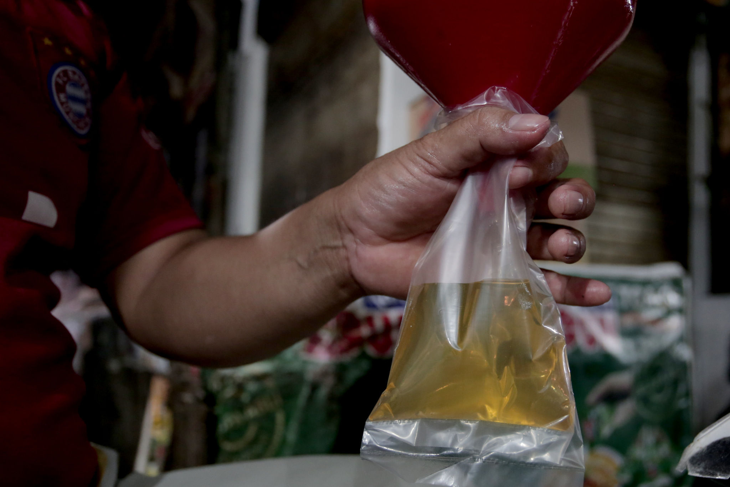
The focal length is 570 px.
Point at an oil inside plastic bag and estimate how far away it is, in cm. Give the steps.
Location: (477, 358)
Endpoints: (398, 350), (566, 366)
Apparent span = √((566 - 398)² + (366 - 350)²) = 169 px
True span ≈ 10.3 cm
Depth = focal length × true span / apparent span = 570 × 10.3 / 169 = 34.7 cm
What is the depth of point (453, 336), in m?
0.357
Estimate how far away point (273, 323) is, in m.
0.498
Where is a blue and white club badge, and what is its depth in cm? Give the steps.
Location: (71, 96)
Endpoints: (59, 63), (85, 134)
Apparent span = √((85 - 59)² + (134 - 63)²) = 76 px
True span ≈ 6.1 cm
Depth = focal length × true span / apparent span = 570 × 6.1 / 76 = 45.8 cm
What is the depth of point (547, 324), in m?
0.355
